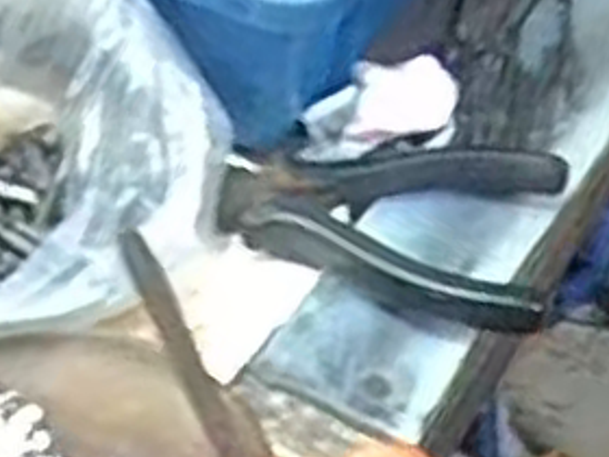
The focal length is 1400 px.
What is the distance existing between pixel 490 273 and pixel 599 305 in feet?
3.039

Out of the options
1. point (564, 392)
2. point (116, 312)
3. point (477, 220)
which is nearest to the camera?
point (116, 312)

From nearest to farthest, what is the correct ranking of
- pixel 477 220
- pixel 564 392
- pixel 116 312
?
pixel 116 312 → pixel 477 220 → pixel 564 392

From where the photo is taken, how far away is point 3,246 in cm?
41.4

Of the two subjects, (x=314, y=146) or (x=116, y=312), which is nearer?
(x=116, y=312)

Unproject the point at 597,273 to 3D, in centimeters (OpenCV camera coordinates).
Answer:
(27.8, 4.2, 133.9)

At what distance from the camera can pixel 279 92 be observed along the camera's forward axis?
1.571 ft

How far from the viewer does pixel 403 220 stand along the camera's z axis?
1.484 ft

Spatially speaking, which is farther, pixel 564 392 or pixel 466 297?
pixel 564 392

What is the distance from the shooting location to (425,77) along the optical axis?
1.574ft

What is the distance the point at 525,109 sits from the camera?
498 millimetres

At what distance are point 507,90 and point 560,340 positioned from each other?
2.864ft

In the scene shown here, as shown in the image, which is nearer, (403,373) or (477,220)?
(403,373)

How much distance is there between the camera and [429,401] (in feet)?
1.298

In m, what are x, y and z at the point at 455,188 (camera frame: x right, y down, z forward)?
(0.049, -0.013, 0.457)

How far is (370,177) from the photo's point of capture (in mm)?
452

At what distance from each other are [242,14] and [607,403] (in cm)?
96.0

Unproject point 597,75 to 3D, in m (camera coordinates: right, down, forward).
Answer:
(0.108, -0.057, 0.519)

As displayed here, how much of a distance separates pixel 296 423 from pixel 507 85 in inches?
6.88

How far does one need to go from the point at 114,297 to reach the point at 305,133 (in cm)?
11.1

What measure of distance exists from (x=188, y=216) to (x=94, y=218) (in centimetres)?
2.9

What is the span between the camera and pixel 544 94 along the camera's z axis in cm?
50.6

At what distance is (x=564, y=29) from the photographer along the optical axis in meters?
0.536
